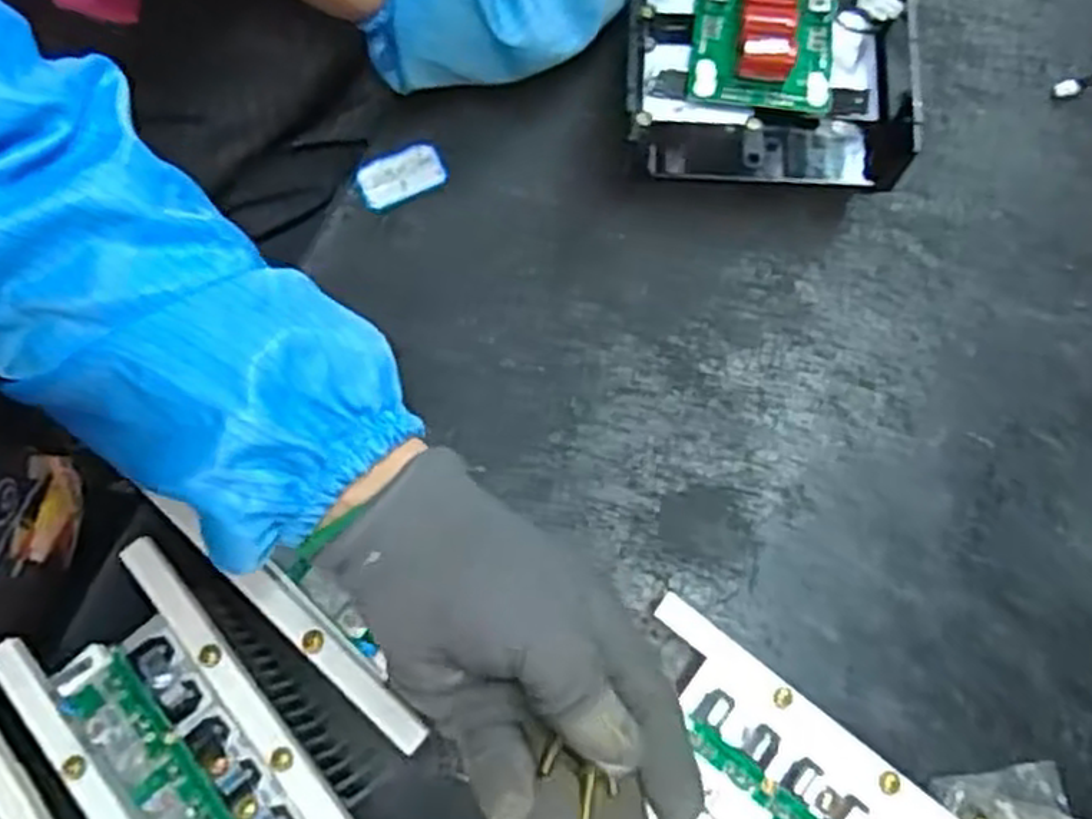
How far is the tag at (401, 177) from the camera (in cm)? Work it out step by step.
Opposite edges: (358, 193), (440, 157)
Real size ≈ 5.0 cm
Size in pixels = sqrt((440 - 358)^2 + (193 - 157)^2) = 90 px
Focal length ≈ 960 px
Distance from the camera = focal length * real size / size in pixels = 960 * 5.0 / 90 = 53.3 cm
